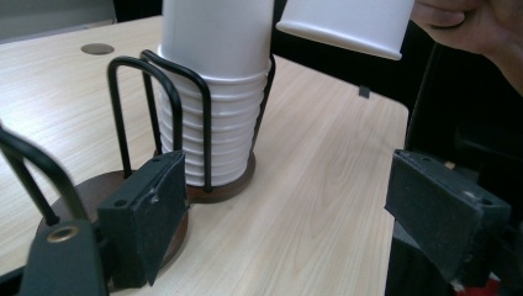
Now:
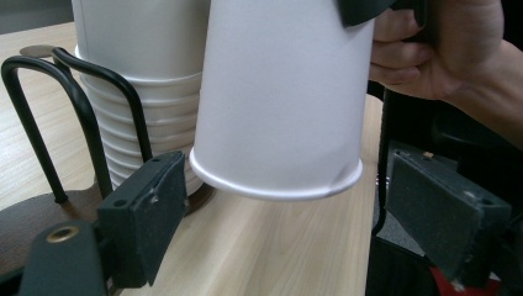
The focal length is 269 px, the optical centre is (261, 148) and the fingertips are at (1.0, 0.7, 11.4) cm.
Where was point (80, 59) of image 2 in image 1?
[165, 59]
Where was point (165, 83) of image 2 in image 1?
[234, 82]
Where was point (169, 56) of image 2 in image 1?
[239, 59]
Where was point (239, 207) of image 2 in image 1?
[276, 193]
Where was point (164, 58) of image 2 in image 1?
[235, 61]
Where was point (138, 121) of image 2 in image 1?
[206, 114]
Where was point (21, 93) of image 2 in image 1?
[116, 85]
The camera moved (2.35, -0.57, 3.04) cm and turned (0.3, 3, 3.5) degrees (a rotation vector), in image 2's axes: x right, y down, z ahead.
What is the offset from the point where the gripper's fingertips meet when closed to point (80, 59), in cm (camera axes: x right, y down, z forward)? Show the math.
In image 1: (165, 59)
Lens distortion: small
Corrected for the turn = (165, 59) rotated by (-0.3, -3, -3.5) degrees = (144, 65)
Parallax in x = 144 - 80 = 64 px
Pixels from centre = 144 - 261 = -117 px
Depth = (focal length * move right - pixels from centre * move ahead) / parallax = (269 * 2.35 - (-117) * 3.04) / 64 = (632.15 - (-355.68)) / 64 = 987.83 / 64 = 15.4 cm
Right of the camera = (x - centre x) * depth / focal length = (80 - 261) * 15.4 / 269 = -10.4 cm
Down from the camera = (y - centre y) * depth / focal length = (59 - 148) * 15.4 / 269 = -5.1 cm
Offset = (right, down, depth) - fingertips = (-10.4, -5.1, 15.4) - (1.0, 0.7, 11.4) = (-11.4, -5.8, 4.0) cm
Would closing now pinch that exact spot? no
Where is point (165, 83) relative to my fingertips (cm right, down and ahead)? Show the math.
In image 1: (234, 82)
Lens distortion: small
Corrected for the turn = (234, 82) rotated by (-0.3, -3, -3.5) degrees = (216, 85)
Parallax in x = 216 - 165 = 51 px
Pixels from centre = 216 - 261 = -45 px
Depth = (focal length * move right - pixels from centre * move ahead) / parallax = (269 * 2.35 - (-45) * 3.04) / 51 = (632.15 - (-136.8)) / 51 = 768.95 / 51 = 15.1 cm
Right of the camera = (x - centre x) * depth / focal length = (165 - 261) * 15.1 / 269 = -5.4 cm
Down from the camera = (y - centre y) * depth / focal length = (83 - 148) * 15.1 / 269 = -3.6 cm
Offset = (right, down, depth) - fingertips = (-5.4, -3.6, 15.1) - (1.0, 0.7, 11.4) = (-6.4, -4.3, 3.7) cm
Would closing now pinch that exact spot? no
